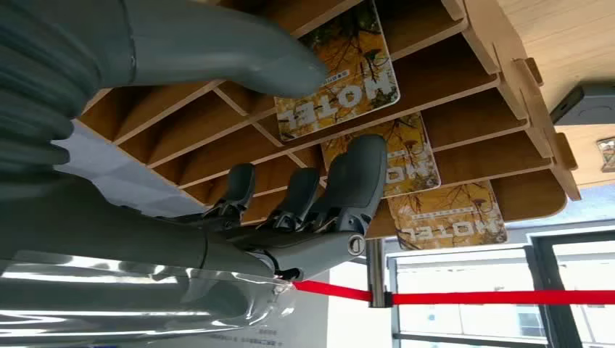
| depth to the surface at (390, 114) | 0.153 m. |
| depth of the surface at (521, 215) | 0.180 m. |
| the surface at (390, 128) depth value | 0.165 m. |
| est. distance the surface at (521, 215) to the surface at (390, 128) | 0.094 m. |
